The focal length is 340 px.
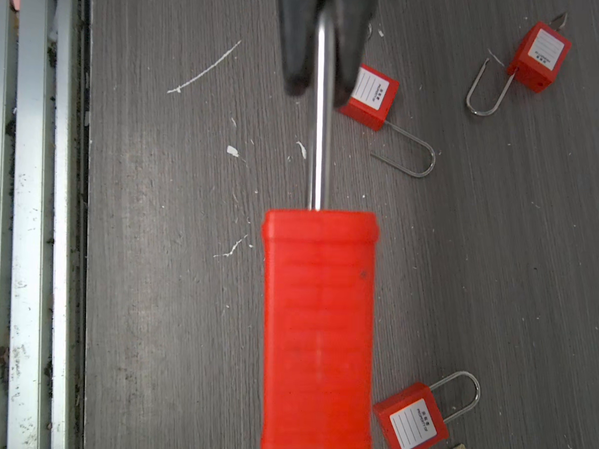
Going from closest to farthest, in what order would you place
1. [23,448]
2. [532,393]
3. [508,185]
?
[23,448] < [532,393] < [508,185]

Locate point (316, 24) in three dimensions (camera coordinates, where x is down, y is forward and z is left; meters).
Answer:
(-0.035, 0.065, -0.003)

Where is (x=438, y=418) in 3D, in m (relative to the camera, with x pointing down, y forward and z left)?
(0.141, 0.249, -0.107)

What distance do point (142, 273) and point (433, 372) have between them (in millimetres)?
252

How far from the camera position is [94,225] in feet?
0.915

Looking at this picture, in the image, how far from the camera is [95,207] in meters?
0.281

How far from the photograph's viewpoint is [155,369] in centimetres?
26.0

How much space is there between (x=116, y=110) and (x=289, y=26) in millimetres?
284

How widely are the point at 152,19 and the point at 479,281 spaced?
363mm

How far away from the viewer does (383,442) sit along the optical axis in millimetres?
261

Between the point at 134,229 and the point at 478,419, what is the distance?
32.3 centimetres

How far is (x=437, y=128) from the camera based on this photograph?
31.9cm

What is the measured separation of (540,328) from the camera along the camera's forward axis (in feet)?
0.951

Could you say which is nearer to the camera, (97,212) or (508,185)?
(97,212)

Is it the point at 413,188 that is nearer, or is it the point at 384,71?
the point at 413,188

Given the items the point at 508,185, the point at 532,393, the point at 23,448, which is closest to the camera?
the point at 23,448

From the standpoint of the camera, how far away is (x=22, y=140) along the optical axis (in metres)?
0.285

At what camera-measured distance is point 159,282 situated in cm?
27.3

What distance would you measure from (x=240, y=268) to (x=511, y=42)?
1.106 ft

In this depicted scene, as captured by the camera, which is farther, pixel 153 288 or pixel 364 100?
pixel 364 100

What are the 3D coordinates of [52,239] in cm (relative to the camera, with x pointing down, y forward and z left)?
(1.2, 28.0, 19.9)

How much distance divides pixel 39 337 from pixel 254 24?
0.303 metres

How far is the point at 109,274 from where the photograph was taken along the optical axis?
272 millimetres
